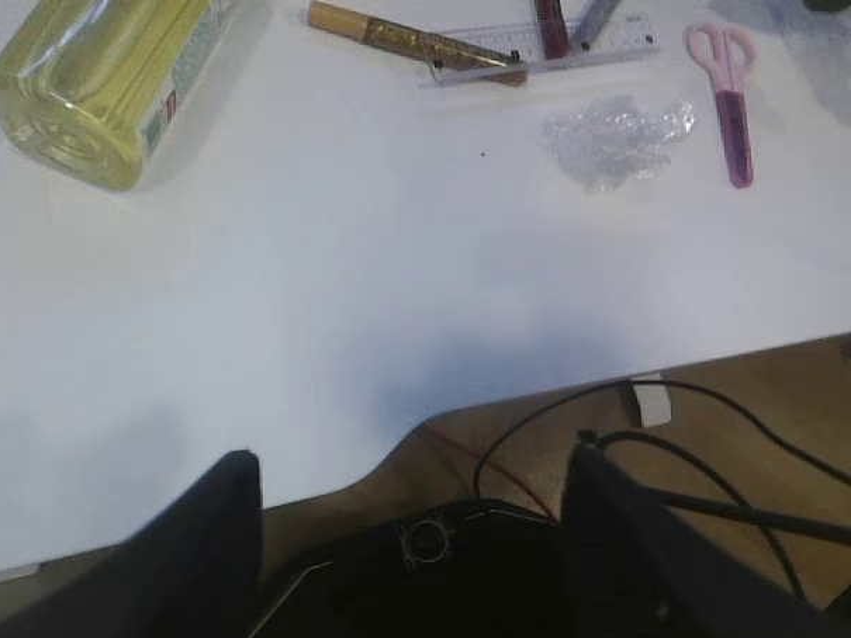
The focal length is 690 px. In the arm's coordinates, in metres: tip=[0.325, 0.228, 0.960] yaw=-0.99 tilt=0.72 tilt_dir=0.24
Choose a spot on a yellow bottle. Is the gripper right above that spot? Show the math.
Yellow bottle: at (86, 87)
Where the gripper would land: (280, 514)
Gap right in the picture ≈ -0.092 m
Gap up in the picture ≈ 0.159 m
Picture right, in the arm's axes = (cos(yaw), sin(yaw)) = (cos(-0.99), sin(-0.99)) = (0.549, -0.836)
Picture up, in the arm's axes = (-sin(yaw), cos(yaw)) = (0.836, 0.549)
Move = gap right * picture right + gap up * picture up = -0.092 * (0.549, -0.836) + 0.159 * (0.836, 0.549) = (0.082, 0.164) m
Goal = tip + move = (0.325, 0.228) + (0.082, 0.164) = (0.407, 0.392) m
Distance to move = sqrt(0.082^2 + 0.164^2) = 0.183 m
Lined up (within 0.02 m)? 0.183 >= 0.02, so no
